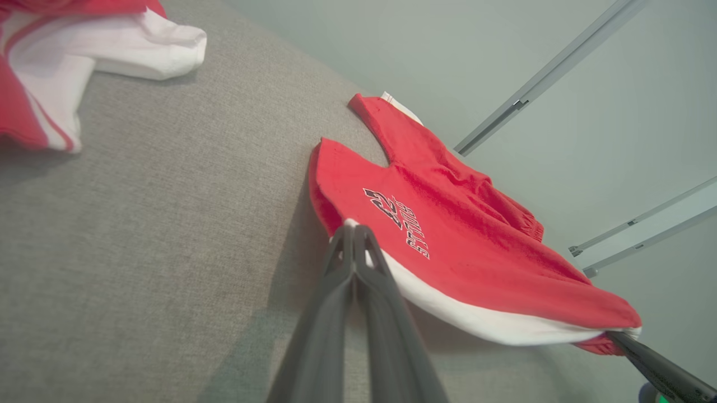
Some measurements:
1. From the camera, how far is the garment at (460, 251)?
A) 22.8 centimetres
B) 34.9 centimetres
A
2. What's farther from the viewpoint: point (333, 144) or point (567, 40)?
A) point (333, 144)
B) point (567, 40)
B
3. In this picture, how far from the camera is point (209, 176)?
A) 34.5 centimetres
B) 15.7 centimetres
B
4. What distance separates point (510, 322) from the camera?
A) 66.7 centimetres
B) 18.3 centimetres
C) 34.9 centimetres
B
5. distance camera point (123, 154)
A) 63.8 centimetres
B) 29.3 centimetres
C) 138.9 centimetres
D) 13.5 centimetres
D
